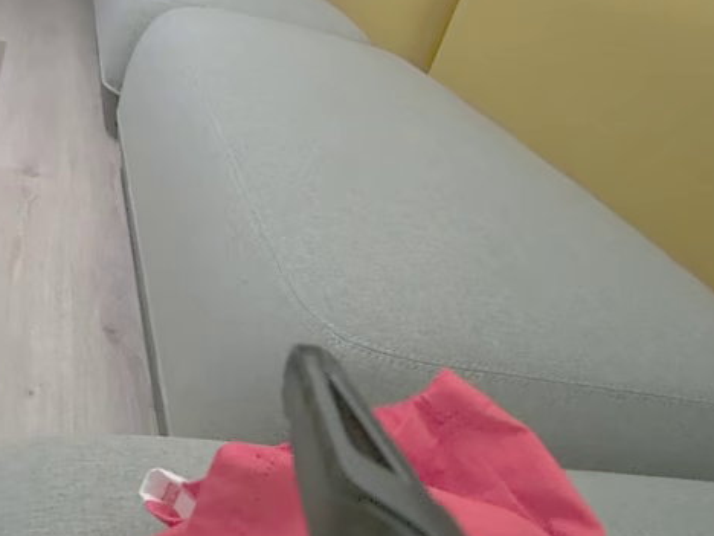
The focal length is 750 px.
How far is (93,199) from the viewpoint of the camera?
55.79 inches

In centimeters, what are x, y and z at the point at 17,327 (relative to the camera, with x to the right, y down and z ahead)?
(-46.8, 8.8, 100.1)

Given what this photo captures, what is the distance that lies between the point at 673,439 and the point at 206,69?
2.500ft

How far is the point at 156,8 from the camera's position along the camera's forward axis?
1.575 m

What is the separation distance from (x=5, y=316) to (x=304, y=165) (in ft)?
1.626

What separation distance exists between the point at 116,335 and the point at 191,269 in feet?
1.096

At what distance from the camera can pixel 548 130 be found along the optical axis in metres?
1.363

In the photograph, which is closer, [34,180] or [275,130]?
[275,130]

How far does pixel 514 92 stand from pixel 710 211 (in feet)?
1.656

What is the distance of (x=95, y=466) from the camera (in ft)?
1.262

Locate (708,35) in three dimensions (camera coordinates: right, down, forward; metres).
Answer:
(0.422, -0.291, 1.107)

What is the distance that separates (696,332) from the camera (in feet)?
2.741

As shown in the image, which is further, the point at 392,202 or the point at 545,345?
the point at 392,202

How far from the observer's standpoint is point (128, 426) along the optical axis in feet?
3.022

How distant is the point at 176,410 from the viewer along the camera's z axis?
73.2 centimetres

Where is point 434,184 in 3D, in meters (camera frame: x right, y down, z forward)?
(0.082, -0.095, 0.931)

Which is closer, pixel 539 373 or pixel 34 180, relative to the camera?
pixel 539 373

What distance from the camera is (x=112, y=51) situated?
165.0 centimetres

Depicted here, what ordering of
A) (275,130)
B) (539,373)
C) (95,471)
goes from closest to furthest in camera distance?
(95,471) → (539,373) → (275,130)

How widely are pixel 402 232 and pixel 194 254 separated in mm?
213

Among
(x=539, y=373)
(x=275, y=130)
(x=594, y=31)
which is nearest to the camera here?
(x=539, y=373)

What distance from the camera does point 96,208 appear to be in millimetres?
1388

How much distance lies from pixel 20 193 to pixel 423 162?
776 mm
